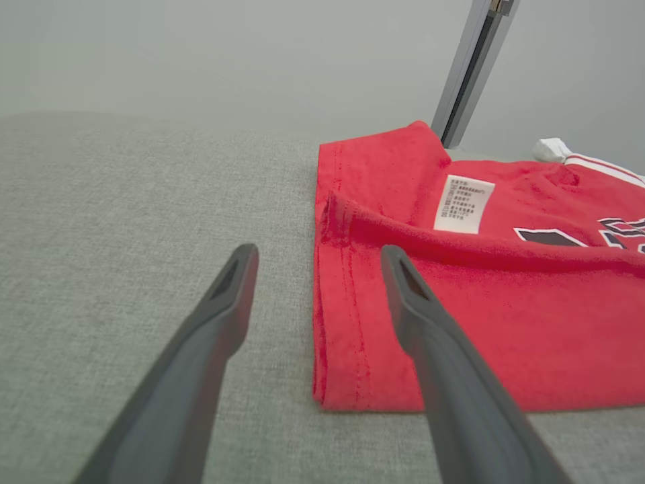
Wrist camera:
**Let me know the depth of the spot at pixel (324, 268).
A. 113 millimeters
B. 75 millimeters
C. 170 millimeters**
C

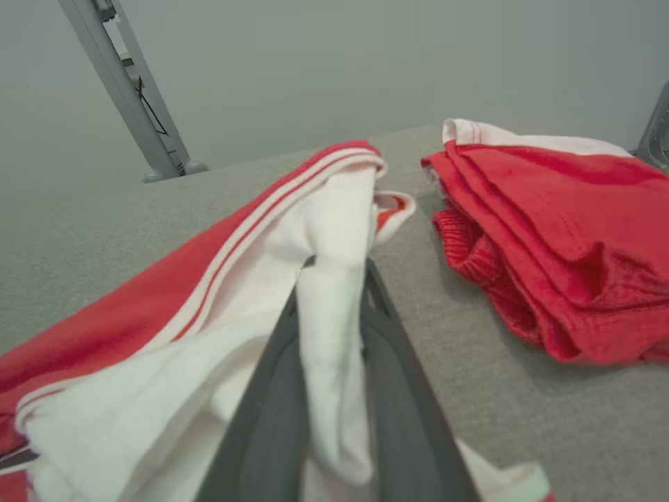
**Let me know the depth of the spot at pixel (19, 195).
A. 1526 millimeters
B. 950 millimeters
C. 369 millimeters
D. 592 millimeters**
D

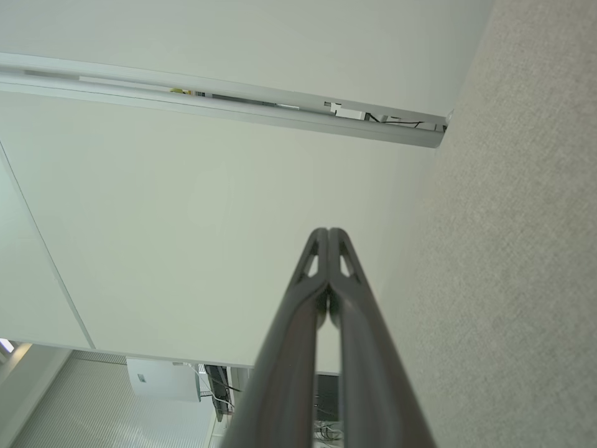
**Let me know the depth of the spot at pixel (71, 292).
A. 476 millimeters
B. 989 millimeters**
B

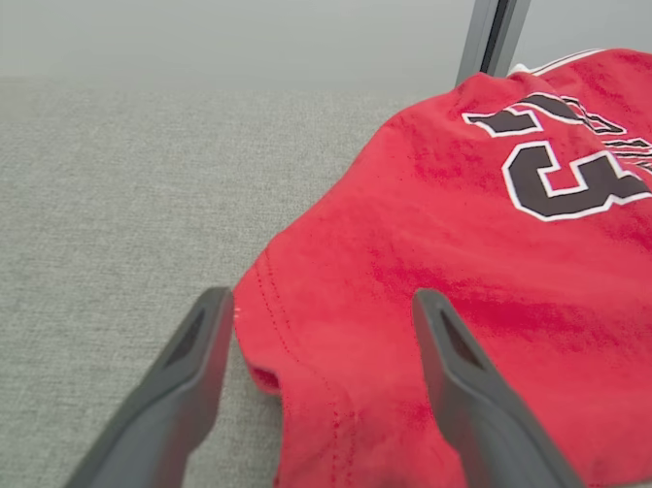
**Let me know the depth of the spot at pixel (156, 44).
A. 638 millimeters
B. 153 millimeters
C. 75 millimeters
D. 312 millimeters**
A

